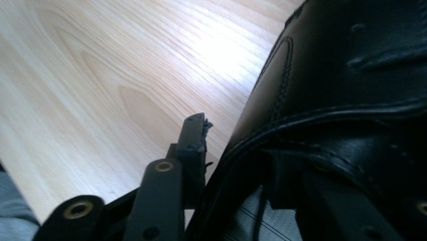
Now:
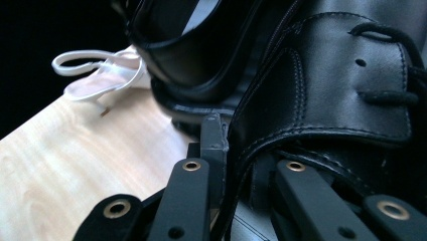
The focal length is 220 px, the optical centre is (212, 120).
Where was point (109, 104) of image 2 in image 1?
out of view
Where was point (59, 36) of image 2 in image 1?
out of view
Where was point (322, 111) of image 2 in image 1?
moved
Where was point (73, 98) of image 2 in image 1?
out of view
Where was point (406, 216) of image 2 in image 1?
on the gripper
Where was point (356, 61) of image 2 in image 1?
moved
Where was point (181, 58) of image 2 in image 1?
out of view
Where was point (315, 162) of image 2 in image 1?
on the gripper
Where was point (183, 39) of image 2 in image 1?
out of view
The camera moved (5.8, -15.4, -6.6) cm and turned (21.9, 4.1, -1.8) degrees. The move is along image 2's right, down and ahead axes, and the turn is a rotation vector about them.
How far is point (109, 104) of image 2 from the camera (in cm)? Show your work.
Same point in image 1: out of view, so can't triangulate
Depth by eye ≈ 40.3 cm
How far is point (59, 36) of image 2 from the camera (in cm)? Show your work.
Same point in image 1: out of view, so can't triangulate
Depth by eye ≈ 56.3 cm
